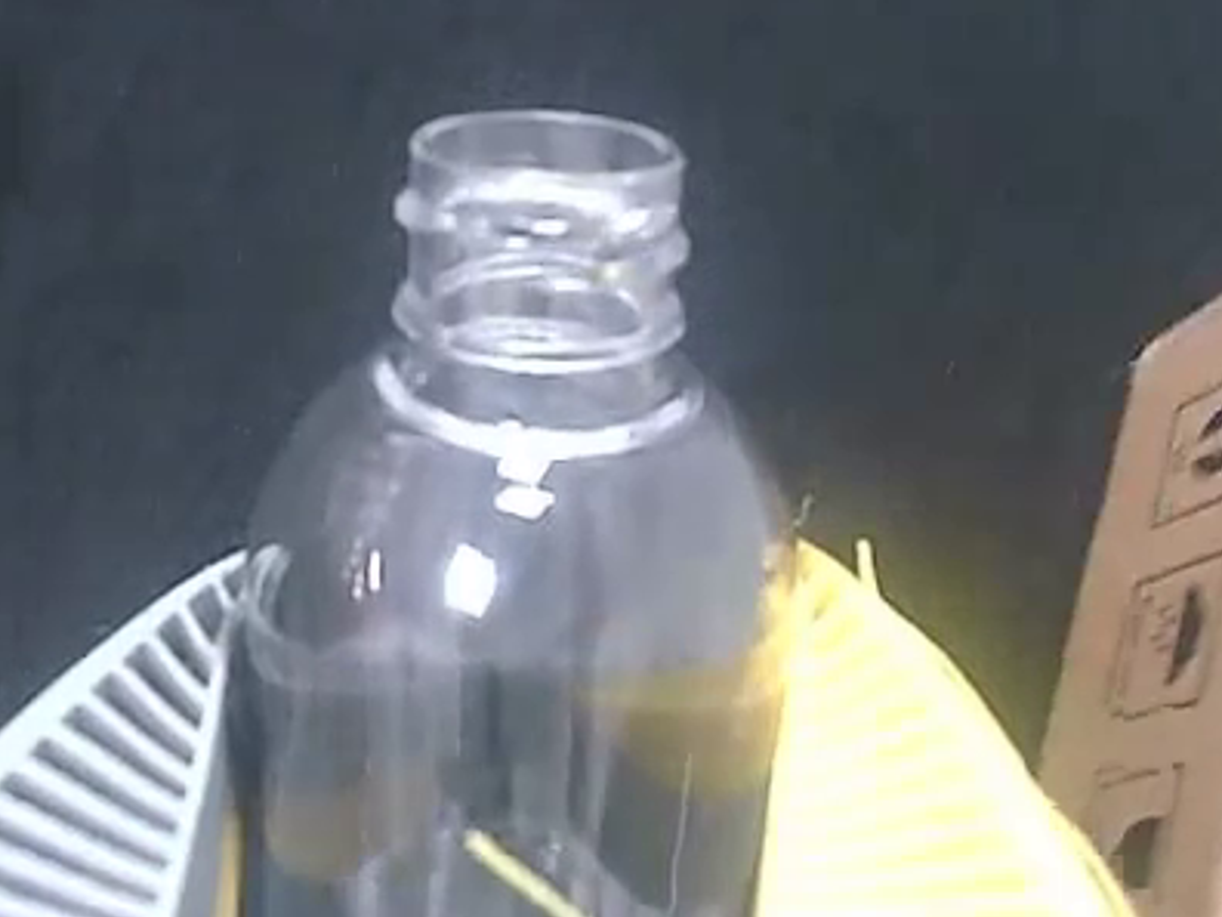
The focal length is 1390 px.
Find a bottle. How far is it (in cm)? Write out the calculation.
Location: (513, 628)
Endpoints: (242, 616), (783, 662)
Size in pixels = √((783 − 242)² + (662 − 616)²) = 543 px
Actual size ≈ 4.2 cm
Depth = focal length × actual size / size in pixels = 1390 × 4.2 / 543 = 10.8 cm
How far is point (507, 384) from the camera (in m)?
0.102
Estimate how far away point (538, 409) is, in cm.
10.2
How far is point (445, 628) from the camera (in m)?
0.099
